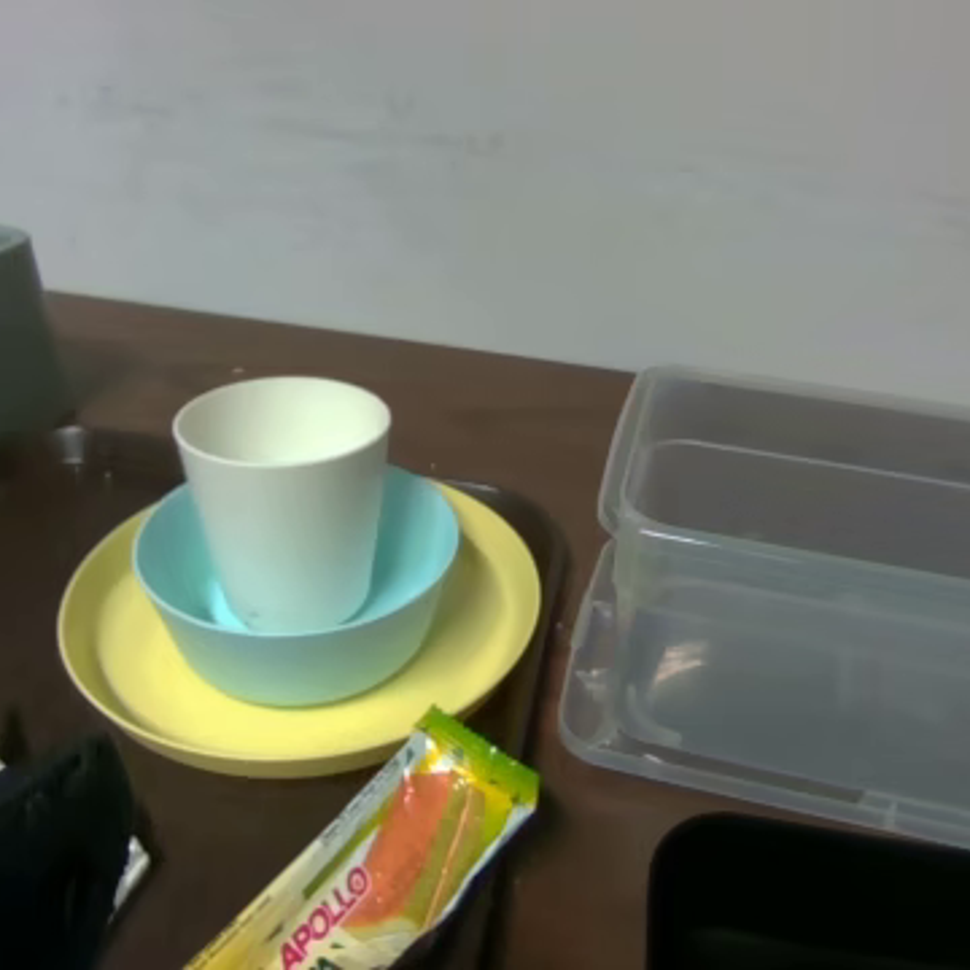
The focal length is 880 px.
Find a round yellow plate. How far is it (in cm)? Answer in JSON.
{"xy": [230, 736], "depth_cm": 30.2}
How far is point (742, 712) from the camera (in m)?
0.295
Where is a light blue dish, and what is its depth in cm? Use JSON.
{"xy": [270, 669], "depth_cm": 29.8}
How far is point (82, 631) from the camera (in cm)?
32.6
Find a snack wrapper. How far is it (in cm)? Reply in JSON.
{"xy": [367, 890], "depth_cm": 24.5}
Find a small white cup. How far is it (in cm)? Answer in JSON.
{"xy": [284, 435], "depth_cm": 34.5}
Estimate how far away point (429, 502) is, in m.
0.356
